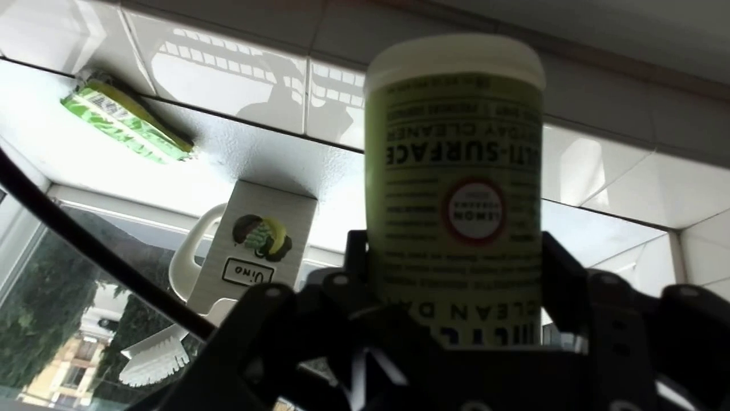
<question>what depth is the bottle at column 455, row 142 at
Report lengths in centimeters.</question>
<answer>13.0 cm</answer>
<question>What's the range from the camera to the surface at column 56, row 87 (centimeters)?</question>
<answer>44.0 cm</answer>
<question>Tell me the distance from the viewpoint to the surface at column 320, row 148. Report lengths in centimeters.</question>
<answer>44.5 cm</answer>
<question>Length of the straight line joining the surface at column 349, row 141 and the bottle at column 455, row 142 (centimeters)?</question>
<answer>30.4 cm</answer>
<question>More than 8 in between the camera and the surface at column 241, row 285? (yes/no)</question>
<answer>Yes</answer>
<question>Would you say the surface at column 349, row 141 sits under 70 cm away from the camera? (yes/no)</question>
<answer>Yes</answer>
